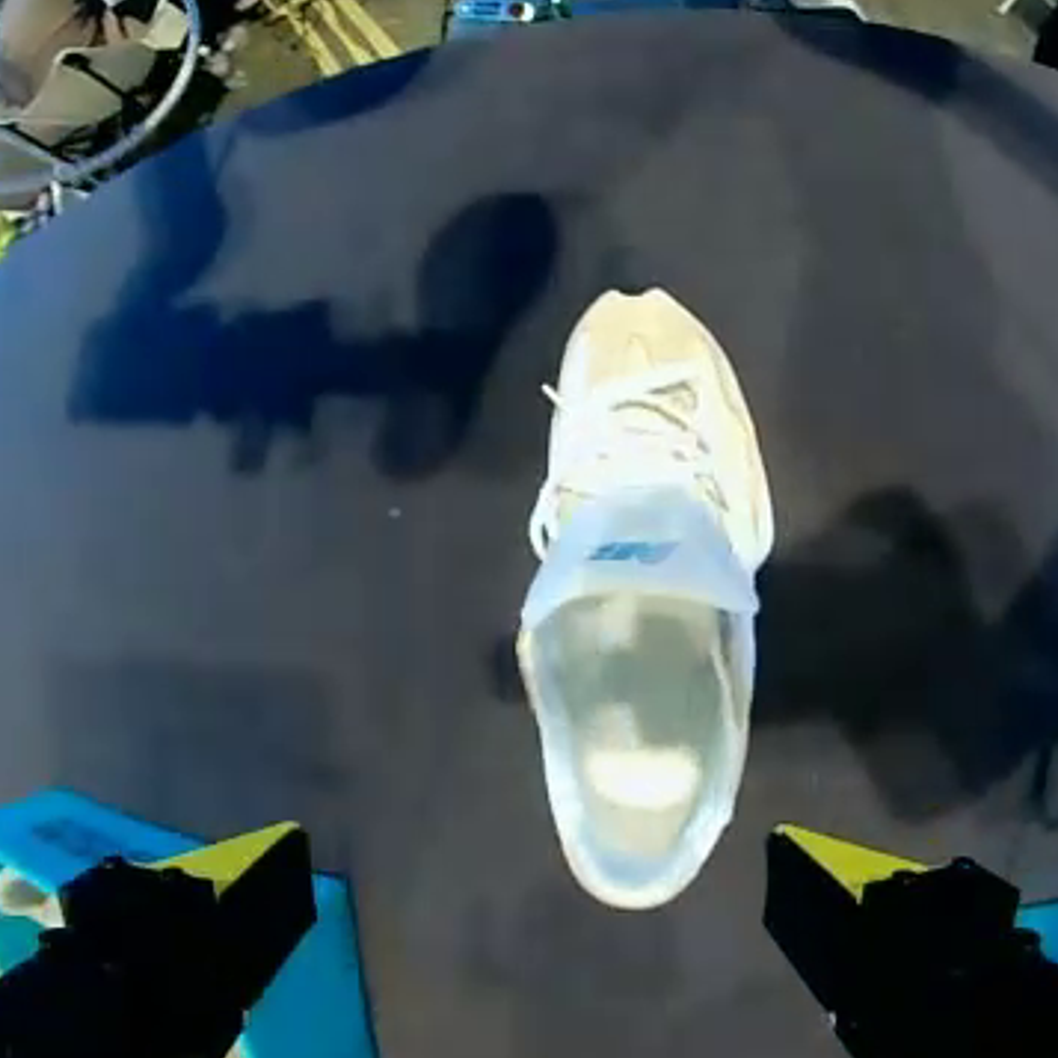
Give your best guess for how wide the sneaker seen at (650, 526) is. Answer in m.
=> 0.067
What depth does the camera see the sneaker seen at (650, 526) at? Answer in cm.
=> 19.8
